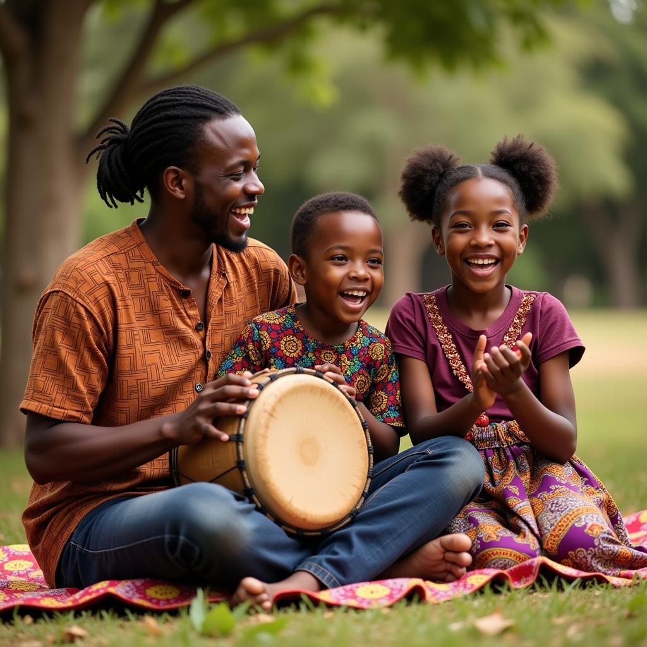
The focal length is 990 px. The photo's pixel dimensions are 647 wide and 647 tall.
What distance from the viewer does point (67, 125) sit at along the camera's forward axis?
27.6 ft

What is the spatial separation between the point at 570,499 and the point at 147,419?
1628mm

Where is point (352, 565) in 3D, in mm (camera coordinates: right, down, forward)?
(100, 822, 3365)

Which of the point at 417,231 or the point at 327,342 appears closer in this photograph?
the point at 327,342

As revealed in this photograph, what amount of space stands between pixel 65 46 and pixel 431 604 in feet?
21.5

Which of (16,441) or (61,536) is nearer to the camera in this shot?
(61,536)

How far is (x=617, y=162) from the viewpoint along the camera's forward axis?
35.5 meters

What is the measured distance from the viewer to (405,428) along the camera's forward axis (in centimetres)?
401

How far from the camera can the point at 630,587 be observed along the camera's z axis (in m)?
3.43

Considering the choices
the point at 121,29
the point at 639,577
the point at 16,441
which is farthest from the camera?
the point at 121,29

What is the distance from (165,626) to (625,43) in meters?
38.5

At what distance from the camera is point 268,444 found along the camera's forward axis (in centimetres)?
336

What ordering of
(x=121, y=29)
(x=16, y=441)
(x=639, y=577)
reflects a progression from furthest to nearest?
(x=121, y=29)
(x=16, y=441)
(x=639, y=577)

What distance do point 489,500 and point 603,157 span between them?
32303mm

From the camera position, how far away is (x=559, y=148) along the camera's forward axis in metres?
34.8

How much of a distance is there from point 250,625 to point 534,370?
67.7 inches

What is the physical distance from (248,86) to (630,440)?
2820 cm

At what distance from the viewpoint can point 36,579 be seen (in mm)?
4074

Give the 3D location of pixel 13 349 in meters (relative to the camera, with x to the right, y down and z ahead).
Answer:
(-2.60, 0.21, 8.30)

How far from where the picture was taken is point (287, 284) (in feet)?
14.1

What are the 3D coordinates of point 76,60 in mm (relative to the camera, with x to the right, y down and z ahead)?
(-2104, -2244, 8438)

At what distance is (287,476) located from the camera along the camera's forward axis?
339 centimetres

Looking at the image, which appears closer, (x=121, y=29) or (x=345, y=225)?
(x=345, y=225)
